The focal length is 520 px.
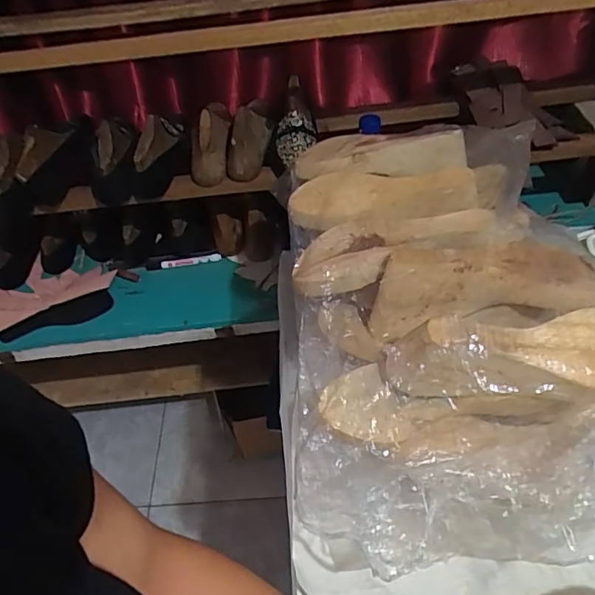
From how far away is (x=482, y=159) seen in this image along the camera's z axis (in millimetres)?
718

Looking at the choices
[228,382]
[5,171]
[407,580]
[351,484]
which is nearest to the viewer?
[351,484]

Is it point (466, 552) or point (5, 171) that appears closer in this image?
point (466, 552)

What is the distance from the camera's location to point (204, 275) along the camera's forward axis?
1.058 m

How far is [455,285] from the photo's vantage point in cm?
48.9

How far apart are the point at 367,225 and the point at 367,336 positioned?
0.389 ft

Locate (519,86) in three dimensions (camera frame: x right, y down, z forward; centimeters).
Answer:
(40.4, -38.5, 95.3)

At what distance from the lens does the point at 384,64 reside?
1.032 m

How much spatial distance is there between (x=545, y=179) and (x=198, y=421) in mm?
1092

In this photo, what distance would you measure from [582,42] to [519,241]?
766 millimetres

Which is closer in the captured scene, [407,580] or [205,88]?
[407,580]

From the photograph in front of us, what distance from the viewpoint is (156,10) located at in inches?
33.27

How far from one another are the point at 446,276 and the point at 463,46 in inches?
26.67

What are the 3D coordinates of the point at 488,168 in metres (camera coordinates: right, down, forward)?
(0.266, -0.179, 0.728)

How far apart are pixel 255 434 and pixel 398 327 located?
36.55 inches

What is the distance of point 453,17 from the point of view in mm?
679

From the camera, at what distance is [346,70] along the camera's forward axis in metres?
1.090

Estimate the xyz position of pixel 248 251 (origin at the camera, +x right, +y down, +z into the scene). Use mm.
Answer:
(-98, -92, 1048)

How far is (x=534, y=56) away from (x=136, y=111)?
0.799 metres

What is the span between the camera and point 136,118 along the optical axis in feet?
3.482

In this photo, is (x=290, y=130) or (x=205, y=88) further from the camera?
(x=205, y=88)

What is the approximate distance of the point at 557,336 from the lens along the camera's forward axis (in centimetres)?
42.9

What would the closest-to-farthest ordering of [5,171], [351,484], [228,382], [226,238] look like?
[351,484], [5,171], [226,238], [228,382]
